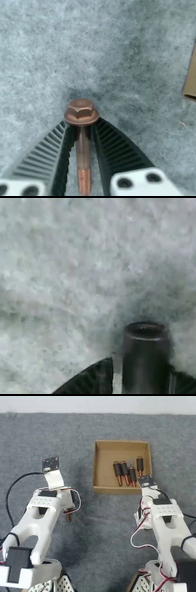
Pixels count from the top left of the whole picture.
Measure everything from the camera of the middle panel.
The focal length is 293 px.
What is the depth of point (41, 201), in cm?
10.6
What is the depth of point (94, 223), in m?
0.108
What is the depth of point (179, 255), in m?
0.112
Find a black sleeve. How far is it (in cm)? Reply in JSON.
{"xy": [144, 368], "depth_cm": 11.2}
